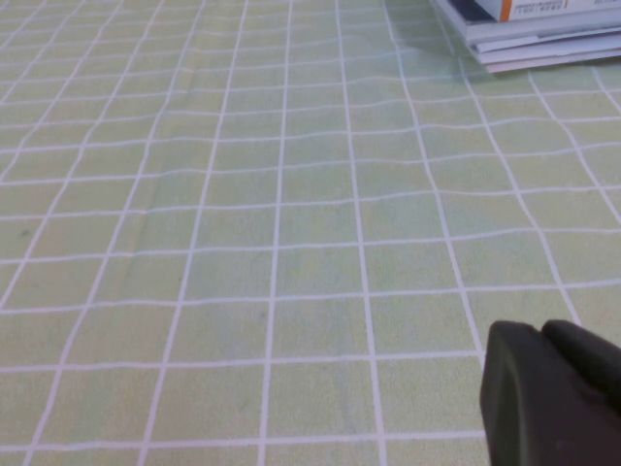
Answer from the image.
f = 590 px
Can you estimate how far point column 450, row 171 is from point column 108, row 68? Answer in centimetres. about 35.3 cm
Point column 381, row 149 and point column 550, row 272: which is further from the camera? point column 381, row 149
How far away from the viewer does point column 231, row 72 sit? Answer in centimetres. about 51.2 cm
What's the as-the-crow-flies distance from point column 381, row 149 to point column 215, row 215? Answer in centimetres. about 11.8 cm
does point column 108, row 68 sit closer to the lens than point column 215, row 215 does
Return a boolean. false
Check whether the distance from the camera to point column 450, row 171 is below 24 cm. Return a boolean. false
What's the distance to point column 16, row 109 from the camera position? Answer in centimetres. about 51.1 cm
